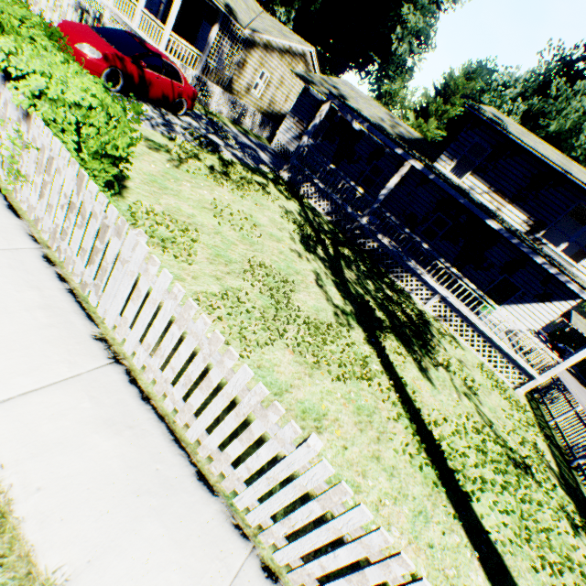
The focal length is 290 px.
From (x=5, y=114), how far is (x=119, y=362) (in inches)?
135

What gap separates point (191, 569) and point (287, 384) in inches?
97.3

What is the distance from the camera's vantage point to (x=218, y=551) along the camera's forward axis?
8.01ft

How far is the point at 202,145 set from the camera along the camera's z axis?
11023 millimetres

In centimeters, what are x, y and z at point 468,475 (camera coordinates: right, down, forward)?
(334, 348, 557)

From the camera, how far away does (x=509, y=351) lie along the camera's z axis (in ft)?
39.9

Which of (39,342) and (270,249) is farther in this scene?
(270,249)

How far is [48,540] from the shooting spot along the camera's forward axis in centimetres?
195

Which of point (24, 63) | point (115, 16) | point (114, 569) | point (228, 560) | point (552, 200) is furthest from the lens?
point (115, 16)

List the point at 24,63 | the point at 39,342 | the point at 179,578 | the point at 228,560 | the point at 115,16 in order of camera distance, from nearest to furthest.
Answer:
the point at 179,578
the point at 228,560
the point at 39,342
the point at 24,63
the point at 115,16

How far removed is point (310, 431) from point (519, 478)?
6.09 metres

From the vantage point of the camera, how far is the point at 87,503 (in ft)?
7.18

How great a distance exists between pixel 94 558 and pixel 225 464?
3.47ft

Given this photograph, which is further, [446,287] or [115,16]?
[115,16]

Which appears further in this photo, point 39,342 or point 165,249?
point 165,249

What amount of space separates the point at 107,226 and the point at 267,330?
293 centimetres

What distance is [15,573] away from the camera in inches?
69.9

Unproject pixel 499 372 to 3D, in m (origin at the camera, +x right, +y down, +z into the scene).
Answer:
(9.32, 3.58, 13.23)

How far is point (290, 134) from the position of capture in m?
20.5

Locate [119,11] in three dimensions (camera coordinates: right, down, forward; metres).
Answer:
(-9.59, -15.56, 16.19)

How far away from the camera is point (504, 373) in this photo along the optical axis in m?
13.7

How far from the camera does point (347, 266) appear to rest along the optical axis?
1098 cm

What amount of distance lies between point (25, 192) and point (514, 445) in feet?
38.6
